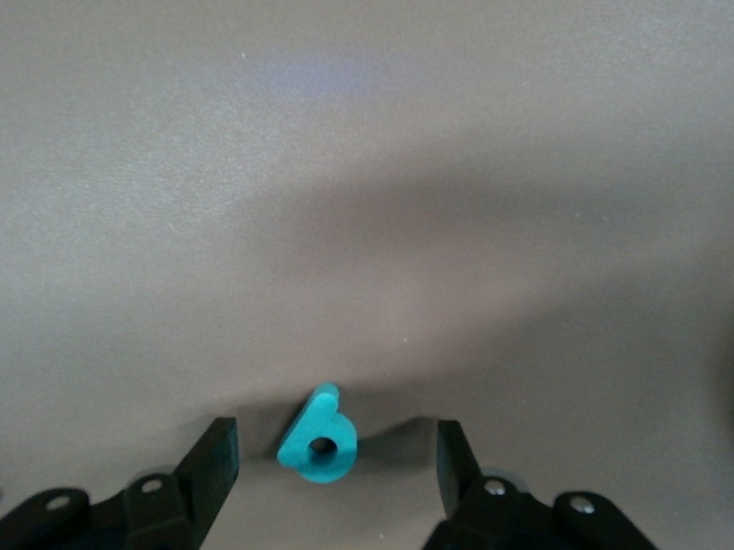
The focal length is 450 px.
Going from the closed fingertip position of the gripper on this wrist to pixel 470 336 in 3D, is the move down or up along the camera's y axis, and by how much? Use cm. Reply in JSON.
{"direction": "up", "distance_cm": 3.9}

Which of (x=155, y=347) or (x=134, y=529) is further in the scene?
(x=155, y=347)

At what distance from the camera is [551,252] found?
148 millimetres

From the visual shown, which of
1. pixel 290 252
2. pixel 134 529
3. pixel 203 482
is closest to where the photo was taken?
pixel 134 529

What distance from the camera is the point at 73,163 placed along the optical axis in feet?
0.468

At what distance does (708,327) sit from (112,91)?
21.3 centimetres

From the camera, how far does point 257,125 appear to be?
0.140 meters

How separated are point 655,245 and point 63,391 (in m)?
0.212

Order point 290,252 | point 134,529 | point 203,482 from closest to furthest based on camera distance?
point 134,529, point 203,482, point 290,252

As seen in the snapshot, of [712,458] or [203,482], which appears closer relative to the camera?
[203,482]

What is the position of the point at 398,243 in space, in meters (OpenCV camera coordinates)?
(0.009, -0.011, 0.147)

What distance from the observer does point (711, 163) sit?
0.466 feet

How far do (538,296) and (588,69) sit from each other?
0.241 feet

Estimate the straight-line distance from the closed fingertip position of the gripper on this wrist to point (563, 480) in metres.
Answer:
0.085

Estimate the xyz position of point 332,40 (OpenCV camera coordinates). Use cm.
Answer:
(-1.2, -7.3, 13.5)

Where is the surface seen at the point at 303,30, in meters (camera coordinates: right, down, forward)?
(-0.020, -0.076, 0.135)

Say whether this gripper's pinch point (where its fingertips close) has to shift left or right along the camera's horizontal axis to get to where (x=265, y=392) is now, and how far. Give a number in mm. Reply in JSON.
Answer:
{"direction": "left", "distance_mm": 26}

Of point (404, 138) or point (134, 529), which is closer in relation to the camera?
point (134, 529)

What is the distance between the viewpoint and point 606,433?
0.160 metres

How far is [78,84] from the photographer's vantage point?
5.43 inches

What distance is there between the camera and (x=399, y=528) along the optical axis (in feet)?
0.553

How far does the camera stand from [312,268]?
5.86 inches

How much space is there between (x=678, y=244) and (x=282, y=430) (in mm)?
151

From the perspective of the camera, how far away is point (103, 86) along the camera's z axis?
0.453ft

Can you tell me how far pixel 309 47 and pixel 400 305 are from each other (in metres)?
0.087

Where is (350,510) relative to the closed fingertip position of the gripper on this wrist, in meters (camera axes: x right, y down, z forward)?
(0.003, 0.029, 0.003)

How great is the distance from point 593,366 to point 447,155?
0.294 feet
